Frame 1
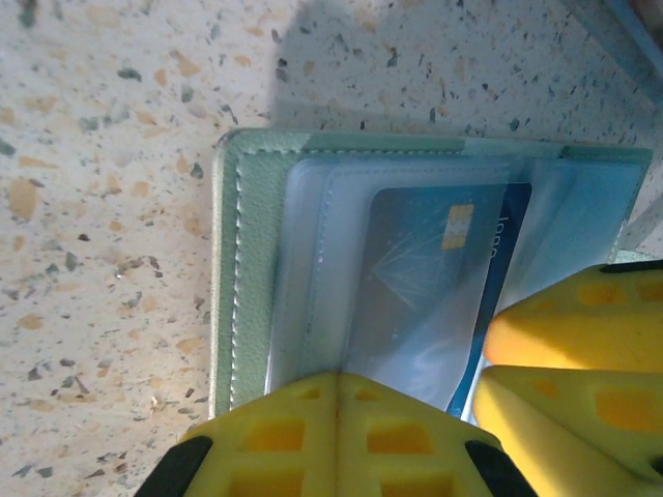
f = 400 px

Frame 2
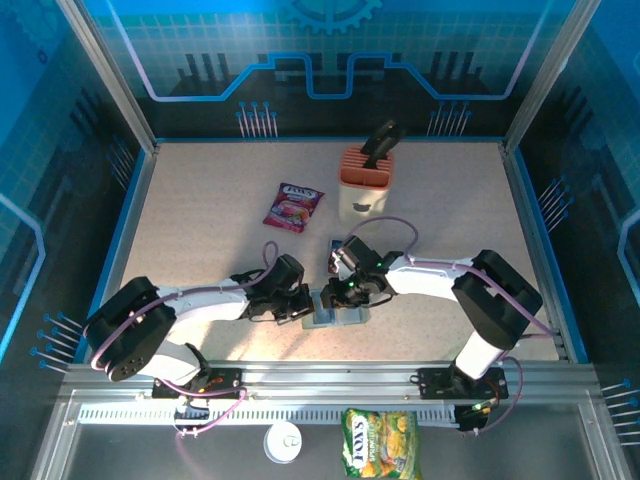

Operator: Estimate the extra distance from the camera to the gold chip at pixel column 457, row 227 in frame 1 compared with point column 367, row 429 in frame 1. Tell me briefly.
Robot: About 27 mm further away.
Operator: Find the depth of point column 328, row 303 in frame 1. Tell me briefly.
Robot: I'd say 83 mm.
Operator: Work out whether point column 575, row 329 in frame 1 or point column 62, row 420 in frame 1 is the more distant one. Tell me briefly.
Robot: Probably point column 575, row 329 in frame 1.
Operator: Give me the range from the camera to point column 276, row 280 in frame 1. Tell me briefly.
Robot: The camera is 77 mm from point column 276, row 280 in frame 1.
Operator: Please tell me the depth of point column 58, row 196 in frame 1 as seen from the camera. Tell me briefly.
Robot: About 59 mm.
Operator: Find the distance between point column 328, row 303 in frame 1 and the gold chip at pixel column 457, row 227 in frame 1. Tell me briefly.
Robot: Just about 37 mm.
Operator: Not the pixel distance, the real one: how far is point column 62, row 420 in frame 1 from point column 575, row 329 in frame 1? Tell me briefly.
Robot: 112 mm or so.
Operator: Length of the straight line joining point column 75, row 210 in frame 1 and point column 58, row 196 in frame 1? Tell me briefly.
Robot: approx 3 mm
